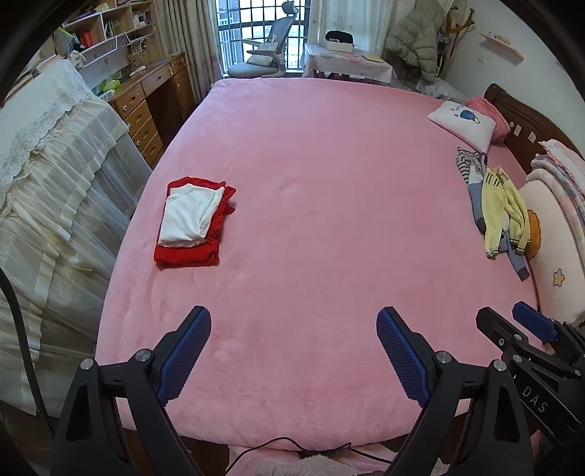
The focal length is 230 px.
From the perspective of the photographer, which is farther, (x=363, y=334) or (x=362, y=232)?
(x=362, y=232)

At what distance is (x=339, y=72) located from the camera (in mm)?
1330

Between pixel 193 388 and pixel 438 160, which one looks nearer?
pixel 193 388

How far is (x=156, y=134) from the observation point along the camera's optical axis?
140.4cm

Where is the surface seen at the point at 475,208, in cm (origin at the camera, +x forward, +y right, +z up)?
(68.5, 74.7, 16.0)

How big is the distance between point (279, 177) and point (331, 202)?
0.177 m

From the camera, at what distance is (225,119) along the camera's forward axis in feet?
2.728

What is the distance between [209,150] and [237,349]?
0.658 meters

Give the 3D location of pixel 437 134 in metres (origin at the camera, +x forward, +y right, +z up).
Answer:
(0.921, 0.786, 0.613)

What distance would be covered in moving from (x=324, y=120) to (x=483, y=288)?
35.12 inches

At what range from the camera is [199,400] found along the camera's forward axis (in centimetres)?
37.1

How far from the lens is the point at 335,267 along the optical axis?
0.535 meters

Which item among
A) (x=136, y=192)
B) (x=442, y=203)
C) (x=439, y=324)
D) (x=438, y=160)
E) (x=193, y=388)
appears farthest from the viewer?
(x=136, y=192)

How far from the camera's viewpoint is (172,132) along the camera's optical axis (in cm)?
178.2

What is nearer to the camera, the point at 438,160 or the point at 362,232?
the point at 362,232

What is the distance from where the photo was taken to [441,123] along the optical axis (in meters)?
0.966

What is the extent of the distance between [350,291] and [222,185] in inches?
17.63

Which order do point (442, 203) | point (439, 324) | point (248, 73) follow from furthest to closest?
point (248, 73) > point (442, 203) > point (439, 324)

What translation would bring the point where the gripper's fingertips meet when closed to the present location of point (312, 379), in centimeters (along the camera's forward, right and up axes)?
(28.1, 4.2, -24.0)

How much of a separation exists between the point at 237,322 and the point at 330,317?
0.671ft

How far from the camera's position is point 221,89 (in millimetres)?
1034

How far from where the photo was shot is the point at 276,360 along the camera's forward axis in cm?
42.9

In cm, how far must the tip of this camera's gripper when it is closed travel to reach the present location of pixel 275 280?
38.6

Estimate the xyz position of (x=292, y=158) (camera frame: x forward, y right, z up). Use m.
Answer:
(0.708, -0.001, 0.294)

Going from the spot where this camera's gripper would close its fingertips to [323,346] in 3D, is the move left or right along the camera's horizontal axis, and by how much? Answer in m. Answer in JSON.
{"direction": "right", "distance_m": 0.067}

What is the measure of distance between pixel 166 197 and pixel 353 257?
579mm

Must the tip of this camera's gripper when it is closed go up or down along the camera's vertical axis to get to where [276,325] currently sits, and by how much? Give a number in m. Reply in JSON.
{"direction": "down", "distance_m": 0.133}
